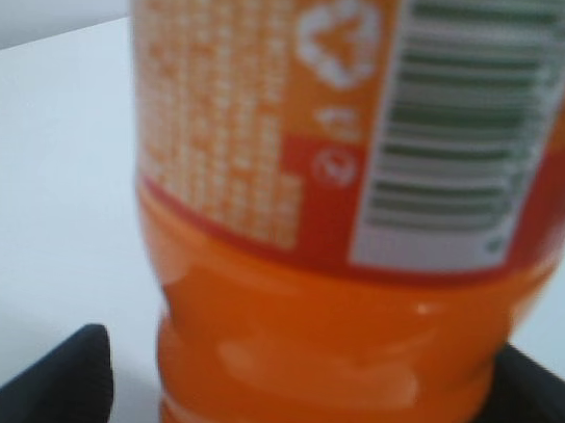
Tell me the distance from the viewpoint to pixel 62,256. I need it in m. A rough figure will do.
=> 0.23 metres
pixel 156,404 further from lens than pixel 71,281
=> Nope
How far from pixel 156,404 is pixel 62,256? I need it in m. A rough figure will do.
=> 0.09 metres
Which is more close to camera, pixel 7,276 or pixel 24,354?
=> Pixel 24,354
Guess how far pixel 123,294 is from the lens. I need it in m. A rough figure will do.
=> 0.21 metres
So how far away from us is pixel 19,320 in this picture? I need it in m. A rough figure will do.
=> 0.19 metres
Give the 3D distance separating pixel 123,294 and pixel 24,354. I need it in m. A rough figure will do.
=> 0.04 metres
